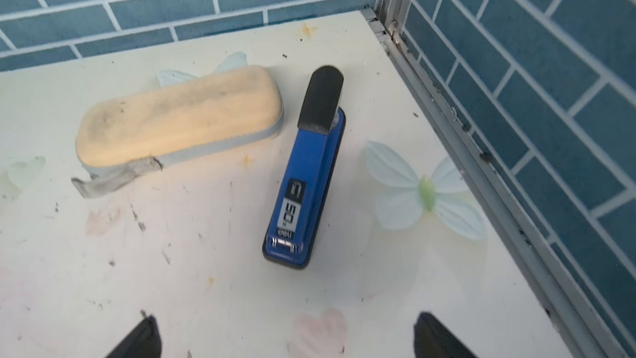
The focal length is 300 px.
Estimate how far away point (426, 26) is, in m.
0.405
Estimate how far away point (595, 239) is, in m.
0.245
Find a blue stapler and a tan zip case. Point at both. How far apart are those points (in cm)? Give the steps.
Blue stapler: pixel (310, 178), depth ≈ 23.1 cm
Tan zip case: pixel (180, 117), depth ≈ 26.6 cm
Offset across the image ≈ 12.0 cm
Depth offset = 26.6 - 23.1 = 3.5 cm
Total distance = √(offset across the image² + depth offset²) = √(12.0² + 3.5²) = 12.5 cm
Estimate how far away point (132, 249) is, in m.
0.248
